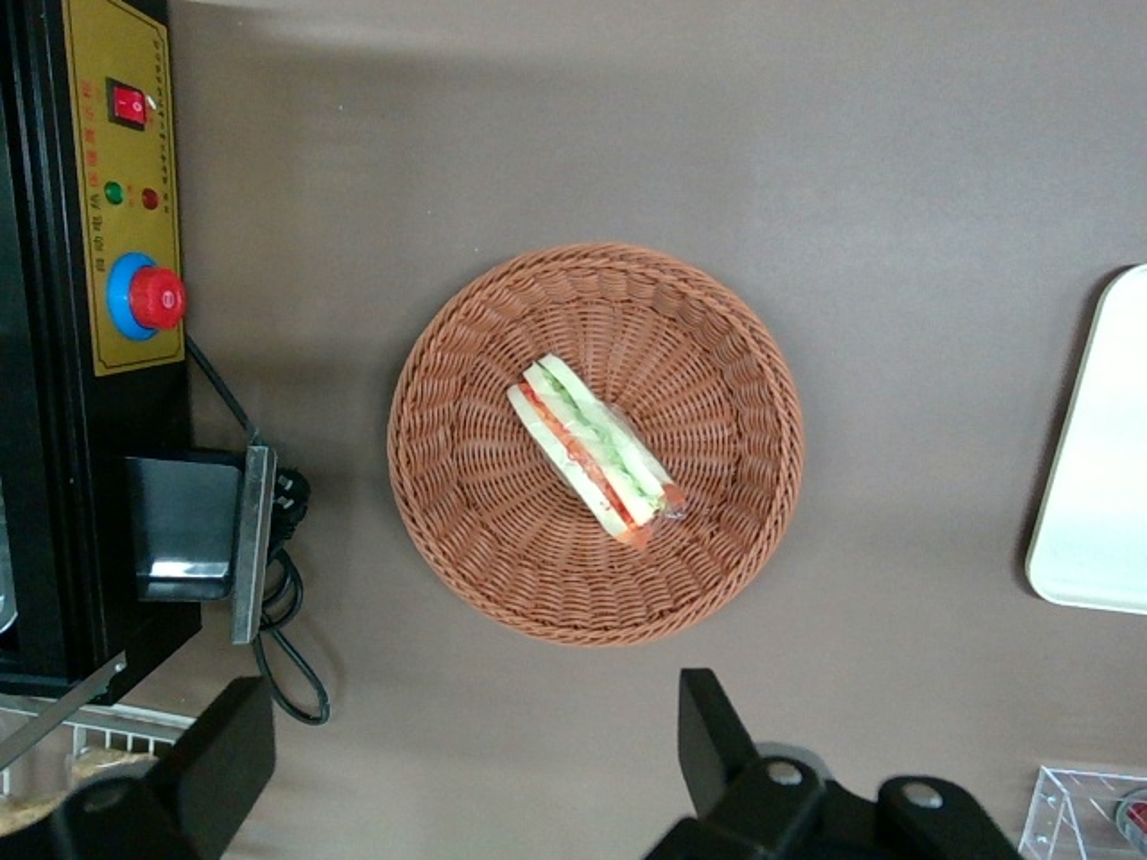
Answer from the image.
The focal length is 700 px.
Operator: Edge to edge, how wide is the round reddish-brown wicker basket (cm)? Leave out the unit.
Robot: 29.4
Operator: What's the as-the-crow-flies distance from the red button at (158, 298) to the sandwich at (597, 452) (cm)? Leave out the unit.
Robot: 30.8
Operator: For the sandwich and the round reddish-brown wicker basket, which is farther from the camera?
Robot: round reddish-brown wicker basket
